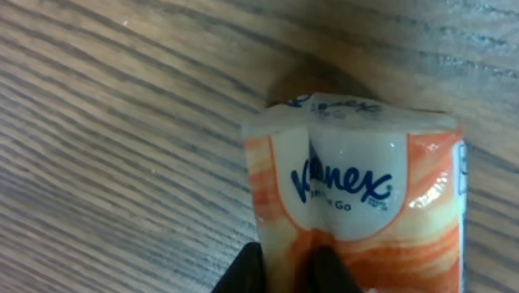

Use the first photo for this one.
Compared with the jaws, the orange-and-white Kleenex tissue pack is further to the right in the image.
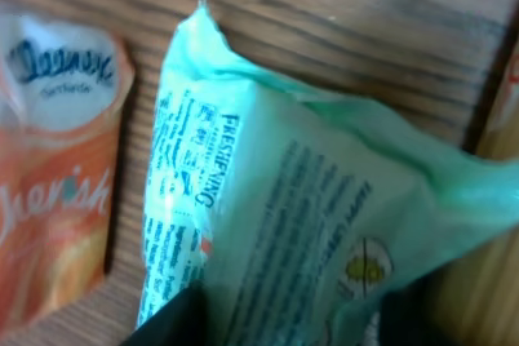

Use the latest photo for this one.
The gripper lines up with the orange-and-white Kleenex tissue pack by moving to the left.
